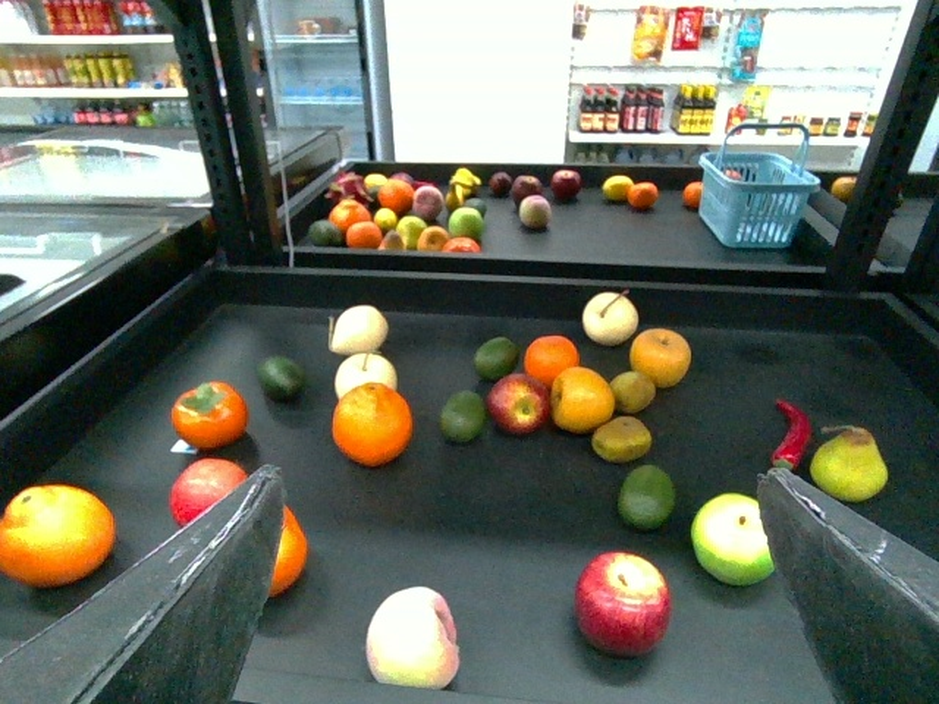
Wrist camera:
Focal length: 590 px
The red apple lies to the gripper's right.
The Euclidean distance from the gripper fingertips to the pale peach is 41.4 cm.
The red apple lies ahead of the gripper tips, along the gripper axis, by 24.7 cm.
